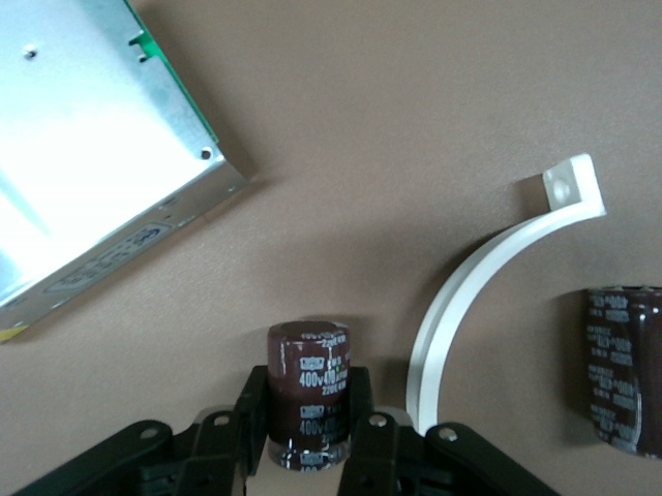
distance from pixel (550, 435) to pixel (207, 176)? In mm, please. Leave out the unit.
178
please estimate depth for pixel (372, 367)
In mm, please. Leave out the unit.
173
Please tell me the depth of pixel (337, 474) as seen from the camera. In mm, please. Leave out the unit.
172
